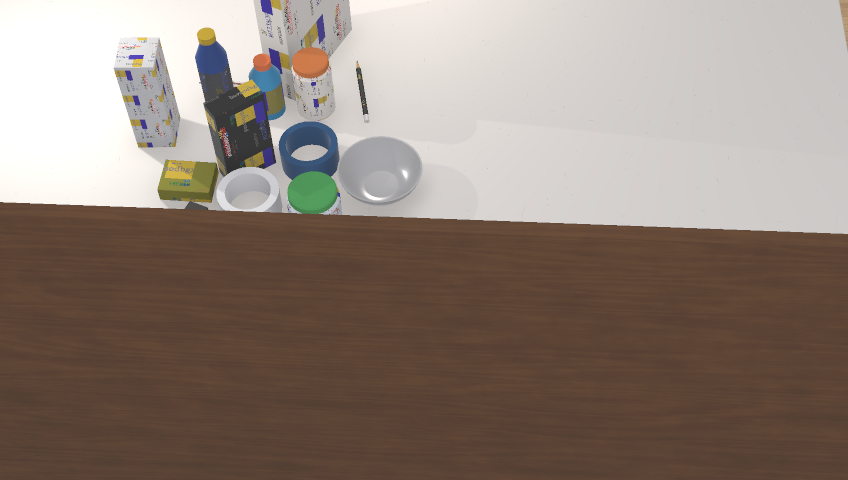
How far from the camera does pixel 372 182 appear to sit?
2210mm

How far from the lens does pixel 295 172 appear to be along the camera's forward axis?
219.8 cm

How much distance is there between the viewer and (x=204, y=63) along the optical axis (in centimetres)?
221.3

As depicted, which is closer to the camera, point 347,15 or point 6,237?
point 6,237

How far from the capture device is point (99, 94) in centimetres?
235.0

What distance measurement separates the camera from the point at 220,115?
207.9 cm

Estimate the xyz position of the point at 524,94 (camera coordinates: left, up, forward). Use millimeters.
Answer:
(-179, 259, 2324)

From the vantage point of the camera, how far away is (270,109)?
7.482ft

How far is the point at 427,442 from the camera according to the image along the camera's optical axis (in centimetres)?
201.1

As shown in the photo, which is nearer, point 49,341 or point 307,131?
point 49,341

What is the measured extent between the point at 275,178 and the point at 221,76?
0.721 ft

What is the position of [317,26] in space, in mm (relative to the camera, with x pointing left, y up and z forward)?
(187, 375, 2292)

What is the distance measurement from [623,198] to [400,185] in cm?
37.5

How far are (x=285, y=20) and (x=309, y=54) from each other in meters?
0.078

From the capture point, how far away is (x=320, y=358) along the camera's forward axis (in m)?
1.825

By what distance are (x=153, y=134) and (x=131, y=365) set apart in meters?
0.518

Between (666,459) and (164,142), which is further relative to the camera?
(164,142)
